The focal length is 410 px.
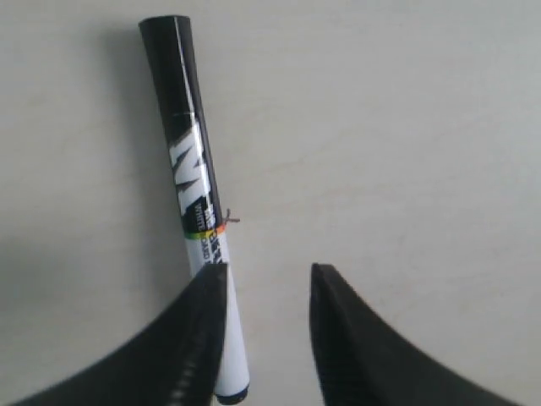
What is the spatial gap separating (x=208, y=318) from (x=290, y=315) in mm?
92

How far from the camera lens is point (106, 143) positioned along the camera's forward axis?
15.3 centimetres

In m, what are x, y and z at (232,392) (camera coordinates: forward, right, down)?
(0.164, -0.014, 0.081)

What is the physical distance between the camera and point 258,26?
15.2 centimetres

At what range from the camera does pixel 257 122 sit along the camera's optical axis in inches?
6.21

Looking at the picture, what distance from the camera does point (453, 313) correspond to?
183 millimetres

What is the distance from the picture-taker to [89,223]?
158 millimetres

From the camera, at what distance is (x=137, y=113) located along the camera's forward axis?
152 mm

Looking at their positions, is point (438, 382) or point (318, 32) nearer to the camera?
point (438, 382)

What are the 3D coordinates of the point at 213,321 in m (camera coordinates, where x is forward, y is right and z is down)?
(0.095, -0.013, 0.031)

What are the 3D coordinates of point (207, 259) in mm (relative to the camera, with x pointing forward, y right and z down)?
(150, -22, 27)

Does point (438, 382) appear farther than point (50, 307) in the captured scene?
No

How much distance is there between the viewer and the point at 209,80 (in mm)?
153

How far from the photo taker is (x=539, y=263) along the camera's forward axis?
0.602 ft

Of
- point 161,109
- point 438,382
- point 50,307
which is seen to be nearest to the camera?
point 438,382

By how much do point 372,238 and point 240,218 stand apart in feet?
0.181

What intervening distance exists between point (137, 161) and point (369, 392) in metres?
0.120

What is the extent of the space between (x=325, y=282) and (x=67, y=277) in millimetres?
108

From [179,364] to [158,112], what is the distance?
0.343ft

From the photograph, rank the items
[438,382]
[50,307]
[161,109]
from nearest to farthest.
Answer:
[438,382] → [161,109] → [50,307]

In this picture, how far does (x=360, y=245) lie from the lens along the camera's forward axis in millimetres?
172
